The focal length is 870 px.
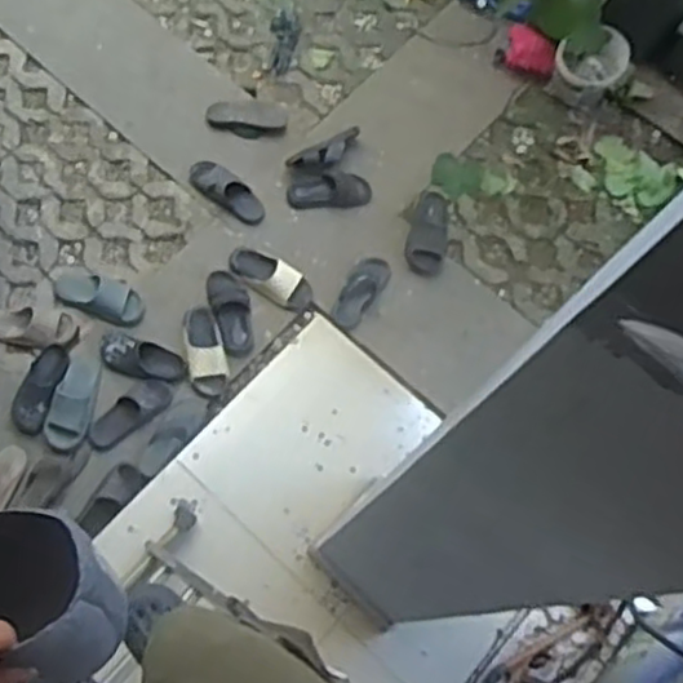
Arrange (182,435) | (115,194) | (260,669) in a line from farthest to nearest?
(115,194) → (182,435) → (260,669)

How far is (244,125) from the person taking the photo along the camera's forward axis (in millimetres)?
2675

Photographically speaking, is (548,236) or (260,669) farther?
(548,236)

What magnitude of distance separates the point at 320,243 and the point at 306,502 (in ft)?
2.475

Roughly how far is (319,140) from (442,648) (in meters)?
1.452

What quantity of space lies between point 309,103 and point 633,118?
3.150ft

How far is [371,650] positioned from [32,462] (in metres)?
0.978

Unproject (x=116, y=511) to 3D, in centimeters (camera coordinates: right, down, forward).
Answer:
(-58.2, 43.5, 219.5)

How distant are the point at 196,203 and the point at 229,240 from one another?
0.175m

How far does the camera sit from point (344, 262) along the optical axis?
2.547m

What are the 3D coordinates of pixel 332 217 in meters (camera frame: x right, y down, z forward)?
(-0.039, -0.368, 2.584)

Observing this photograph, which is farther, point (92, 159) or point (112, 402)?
point (92, 159)

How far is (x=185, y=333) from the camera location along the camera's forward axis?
7.868ft

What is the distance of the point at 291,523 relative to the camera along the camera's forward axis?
7.373 ft

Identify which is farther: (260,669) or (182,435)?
(182,435)

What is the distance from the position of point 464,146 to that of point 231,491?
1242mm

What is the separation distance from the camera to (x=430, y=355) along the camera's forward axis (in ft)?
8.231

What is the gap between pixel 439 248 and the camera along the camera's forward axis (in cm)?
258.9

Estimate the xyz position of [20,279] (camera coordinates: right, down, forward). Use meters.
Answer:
(-0.923, -0.179, 2.384)

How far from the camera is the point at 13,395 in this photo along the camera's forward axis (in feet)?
7.479

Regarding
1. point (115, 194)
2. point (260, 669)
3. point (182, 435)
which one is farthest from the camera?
point (115, 194)

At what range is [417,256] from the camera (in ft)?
8.501

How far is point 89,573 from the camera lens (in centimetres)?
45.3
